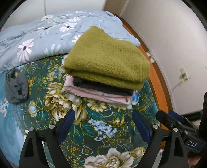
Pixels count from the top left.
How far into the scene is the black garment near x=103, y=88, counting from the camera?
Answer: 27 centimetres
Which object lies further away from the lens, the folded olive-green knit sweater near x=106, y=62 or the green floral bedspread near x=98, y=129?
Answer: the green floral bedspread
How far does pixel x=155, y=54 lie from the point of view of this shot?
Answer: 125 centimetres
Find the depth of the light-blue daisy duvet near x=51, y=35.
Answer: 35 centimetres
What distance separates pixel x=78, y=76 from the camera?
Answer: 24 centimetres
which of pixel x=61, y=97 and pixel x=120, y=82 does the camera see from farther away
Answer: pixel x=61, y=97
